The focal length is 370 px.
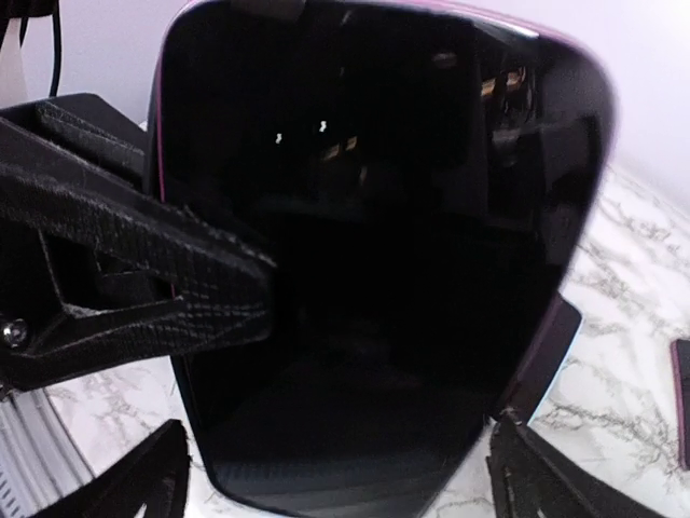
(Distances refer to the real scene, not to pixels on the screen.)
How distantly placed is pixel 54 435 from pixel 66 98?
34.7cm

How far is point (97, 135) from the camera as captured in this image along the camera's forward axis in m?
0.065

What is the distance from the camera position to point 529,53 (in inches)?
1.87

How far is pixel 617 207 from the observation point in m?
0.408

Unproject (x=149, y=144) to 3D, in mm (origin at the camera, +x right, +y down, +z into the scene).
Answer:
(-34, -20, 59)

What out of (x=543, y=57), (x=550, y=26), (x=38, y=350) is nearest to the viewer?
(x=543, y=57)

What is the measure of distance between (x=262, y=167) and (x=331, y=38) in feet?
0.078

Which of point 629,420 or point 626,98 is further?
point 626,98

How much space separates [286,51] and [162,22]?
66.5 centimetres

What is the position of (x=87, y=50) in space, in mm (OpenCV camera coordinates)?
(-394, -326, 435)

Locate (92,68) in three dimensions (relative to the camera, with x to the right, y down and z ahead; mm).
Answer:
(-395, -304, 460)

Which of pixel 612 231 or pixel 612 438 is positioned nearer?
pixel 612 438

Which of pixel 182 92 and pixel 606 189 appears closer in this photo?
pixel 182 92

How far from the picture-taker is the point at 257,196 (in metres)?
0.062

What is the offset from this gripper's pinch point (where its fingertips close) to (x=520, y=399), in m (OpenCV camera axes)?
(0.151, 0.066, 0.173)

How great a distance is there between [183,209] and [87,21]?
612 millimetres

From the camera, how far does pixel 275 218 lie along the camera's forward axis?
0.064 metres

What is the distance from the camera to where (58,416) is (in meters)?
0.270

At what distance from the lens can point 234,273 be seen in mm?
63

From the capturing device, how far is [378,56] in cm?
5.0

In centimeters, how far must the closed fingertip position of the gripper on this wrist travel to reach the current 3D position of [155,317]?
6.0

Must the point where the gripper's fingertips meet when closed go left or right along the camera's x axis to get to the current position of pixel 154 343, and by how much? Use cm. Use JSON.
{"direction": "left", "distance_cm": 3.9}

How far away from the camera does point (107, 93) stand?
50.8cm

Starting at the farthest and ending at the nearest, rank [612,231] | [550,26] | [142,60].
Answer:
[142,60] > [550,26] > [612,231]

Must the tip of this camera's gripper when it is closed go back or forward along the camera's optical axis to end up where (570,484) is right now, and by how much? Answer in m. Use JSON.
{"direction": "back", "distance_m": 0.035}

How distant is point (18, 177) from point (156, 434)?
72mm
